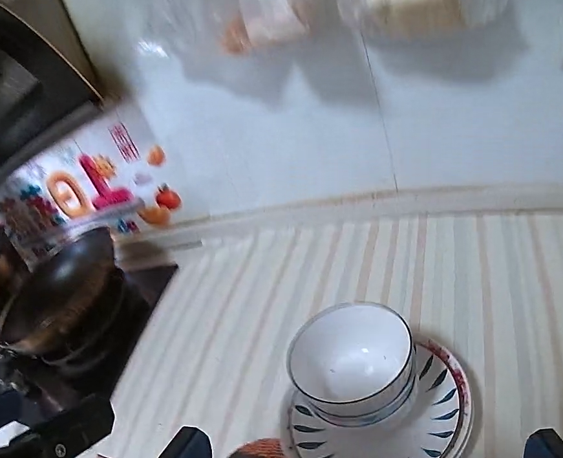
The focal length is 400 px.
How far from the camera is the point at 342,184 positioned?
2.185 ft

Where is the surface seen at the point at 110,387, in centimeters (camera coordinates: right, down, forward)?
(-29.9, 24.3, 59.3)

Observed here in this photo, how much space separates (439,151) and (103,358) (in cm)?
66.6

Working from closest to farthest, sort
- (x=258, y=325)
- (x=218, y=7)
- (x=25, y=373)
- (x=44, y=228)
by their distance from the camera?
(x=218, y=7)
(x=258, y=325)
(x=25, y=373)
(x=44, y=228)

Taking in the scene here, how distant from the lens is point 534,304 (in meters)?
0.43

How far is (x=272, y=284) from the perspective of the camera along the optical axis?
2.086 feet

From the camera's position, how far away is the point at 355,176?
646mm

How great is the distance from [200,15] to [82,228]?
2.171 feet

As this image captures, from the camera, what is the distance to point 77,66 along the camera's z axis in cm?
54.3

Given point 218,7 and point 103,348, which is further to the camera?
point 103,348

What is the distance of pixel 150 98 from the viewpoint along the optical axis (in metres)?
0.65

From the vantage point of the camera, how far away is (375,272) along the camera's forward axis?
0.57 m

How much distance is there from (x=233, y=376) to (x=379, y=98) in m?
0.44

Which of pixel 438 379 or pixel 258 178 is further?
pixel 258 178

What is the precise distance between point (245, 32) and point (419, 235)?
401mm

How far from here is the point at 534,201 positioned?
54.9 cm

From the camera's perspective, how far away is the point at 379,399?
0.943 ft

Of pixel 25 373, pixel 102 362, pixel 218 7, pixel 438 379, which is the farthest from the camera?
pixel 25 373

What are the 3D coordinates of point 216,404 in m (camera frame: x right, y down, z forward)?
(-0.094, 0.225, 0.490)

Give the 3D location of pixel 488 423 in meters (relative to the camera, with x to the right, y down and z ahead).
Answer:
(0.211, 0.197, 0.335)

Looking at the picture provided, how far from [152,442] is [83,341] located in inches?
9.47

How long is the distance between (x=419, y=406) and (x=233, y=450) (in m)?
0.23
